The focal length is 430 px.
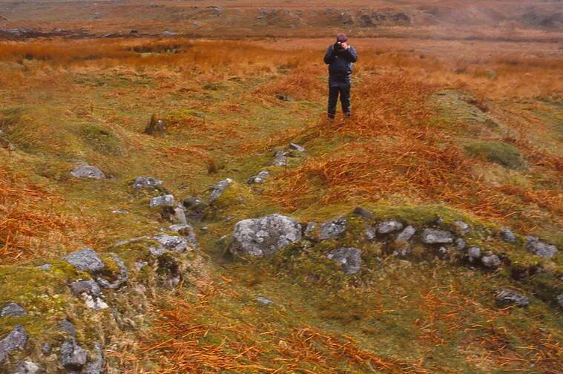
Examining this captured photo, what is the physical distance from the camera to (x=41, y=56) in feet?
68.9

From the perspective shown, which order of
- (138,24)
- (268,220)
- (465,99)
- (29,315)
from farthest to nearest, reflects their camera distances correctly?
(138,24), (465,99), (268,220), (29,315)

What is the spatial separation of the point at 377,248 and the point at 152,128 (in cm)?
781

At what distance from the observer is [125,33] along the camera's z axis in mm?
49632

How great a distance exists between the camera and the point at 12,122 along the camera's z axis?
850cm

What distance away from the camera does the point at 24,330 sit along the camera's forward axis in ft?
9.53

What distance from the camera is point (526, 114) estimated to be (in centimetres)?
1599

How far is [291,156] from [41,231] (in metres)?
5.26

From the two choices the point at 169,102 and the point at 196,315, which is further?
the point at 169,102

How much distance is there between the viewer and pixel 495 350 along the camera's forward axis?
14.6 ft

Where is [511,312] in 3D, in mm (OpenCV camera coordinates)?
(2453, 1334, 4871)

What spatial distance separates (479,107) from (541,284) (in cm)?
897

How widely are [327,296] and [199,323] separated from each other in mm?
1586

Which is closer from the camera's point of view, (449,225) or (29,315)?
(29,315)

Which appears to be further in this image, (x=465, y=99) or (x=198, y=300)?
(x=465, y=99)

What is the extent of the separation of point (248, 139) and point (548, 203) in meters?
6.89

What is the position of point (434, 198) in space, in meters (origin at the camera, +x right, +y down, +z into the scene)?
(2.25, 0.16, 6.59)

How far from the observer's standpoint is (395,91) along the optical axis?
13.9 metres

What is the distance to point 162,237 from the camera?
4875 mm

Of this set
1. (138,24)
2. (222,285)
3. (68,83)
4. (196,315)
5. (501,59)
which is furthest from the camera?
(138,24)

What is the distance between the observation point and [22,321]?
2962mm

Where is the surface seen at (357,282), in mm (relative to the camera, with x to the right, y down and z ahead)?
(862, 1083, 5051)

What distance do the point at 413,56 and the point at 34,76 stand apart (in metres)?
24.4
